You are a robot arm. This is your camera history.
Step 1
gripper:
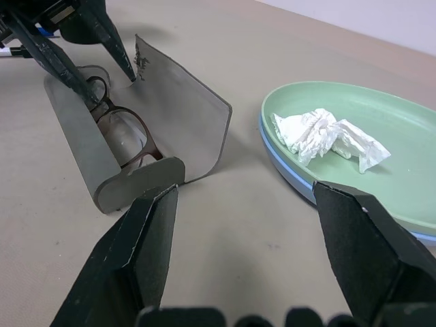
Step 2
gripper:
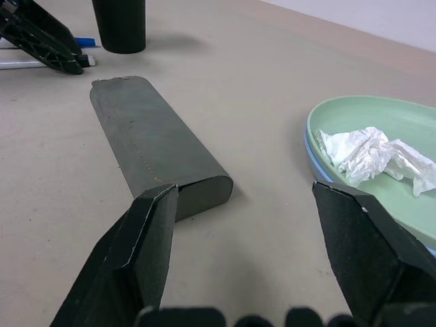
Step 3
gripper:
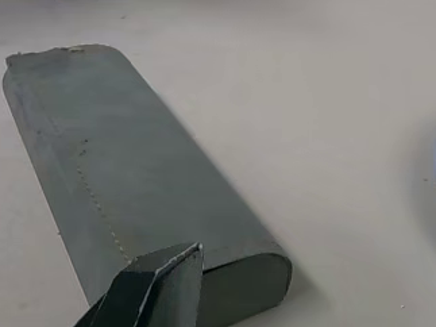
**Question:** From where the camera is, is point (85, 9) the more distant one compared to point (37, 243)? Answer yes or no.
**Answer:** Yes.

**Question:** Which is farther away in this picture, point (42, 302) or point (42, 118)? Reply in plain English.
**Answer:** It would be point (42, 118).

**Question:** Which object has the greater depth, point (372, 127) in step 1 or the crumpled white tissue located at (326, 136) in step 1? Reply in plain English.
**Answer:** Point (372, 127) in step 1 is further.

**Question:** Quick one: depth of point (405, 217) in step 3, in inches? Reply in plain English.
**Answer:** 8.2 inches from the camera.

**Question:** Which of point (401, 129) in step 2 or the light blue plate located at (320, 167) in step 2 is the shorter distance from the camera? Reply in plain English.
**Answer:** the light blue plate located at (320, 167) in step 2

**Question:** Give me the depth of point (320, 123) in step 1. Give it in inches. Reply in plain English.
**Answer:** Looks like 7.7 inches.

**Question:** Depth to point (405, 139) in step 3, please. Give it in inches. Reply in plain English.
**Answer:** Point (405, 139) in step 3 sits about 10.0 inches away.

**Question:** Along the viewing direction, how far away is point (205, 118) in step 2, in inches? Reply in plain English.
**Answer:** Approximately 10.1 inches.

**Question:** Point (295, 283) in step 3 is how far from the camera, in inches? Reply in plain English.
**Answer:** Estimated at 7.1 inches.

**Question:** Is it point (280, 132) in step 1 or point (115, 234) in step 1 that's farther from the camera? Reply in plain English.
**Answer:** It would be point (280, 132) in step 1.

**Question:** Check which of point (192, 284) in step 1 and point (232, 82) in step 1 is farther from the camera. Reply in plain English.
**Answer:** Point (232, 82) in step 1 is further away.

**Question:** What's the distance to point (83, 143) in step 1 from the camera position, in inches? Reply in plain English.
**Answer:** Its depth is about 6.5 inches.

